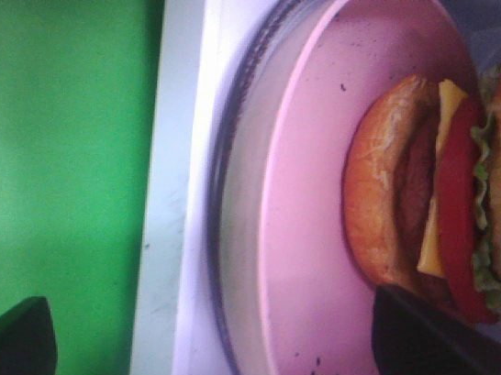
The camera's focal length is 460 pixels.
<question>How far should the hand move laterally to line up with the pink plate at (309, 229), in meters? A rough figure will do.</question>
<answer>Close to 0.04 m to the right.</answer>
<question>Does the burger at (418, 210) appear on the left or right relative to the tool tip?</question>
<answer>Right.</answer>
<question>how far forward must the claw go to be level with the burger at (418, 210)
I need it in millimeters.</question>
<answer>About 68 mm along the axis.</answer>
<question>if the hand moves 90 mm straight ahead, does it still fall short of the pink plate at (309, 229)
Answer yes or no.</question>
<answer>no</answer>
